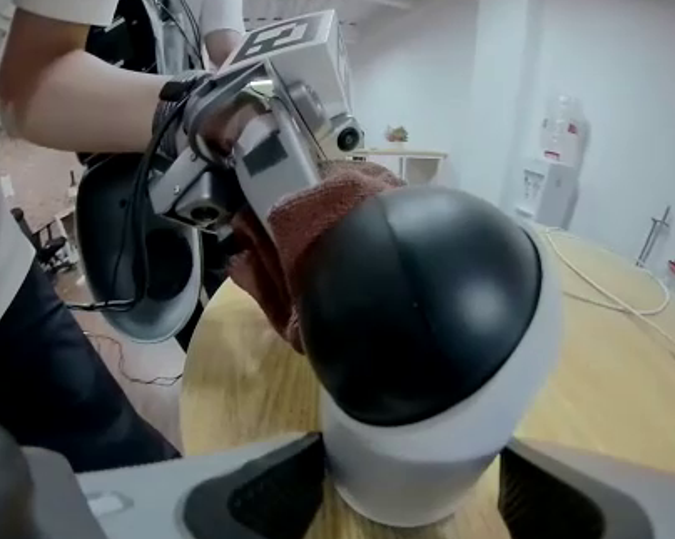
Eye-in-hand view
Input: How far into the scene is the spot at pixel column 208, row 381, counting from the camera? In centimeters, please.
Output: 16.5 cm
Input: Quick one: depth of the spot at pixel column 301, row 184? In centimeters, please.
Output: 10.5 cm
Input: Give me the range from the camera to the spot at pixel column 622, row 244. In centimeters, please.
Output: 100.8 cm
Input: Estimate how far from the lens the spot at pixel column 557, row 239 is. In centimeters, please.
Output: 31.6 cm
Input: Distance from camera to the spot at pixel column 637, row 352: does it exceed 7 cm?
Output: yes
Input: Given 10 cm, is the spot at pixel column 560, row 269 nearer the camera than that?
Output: no
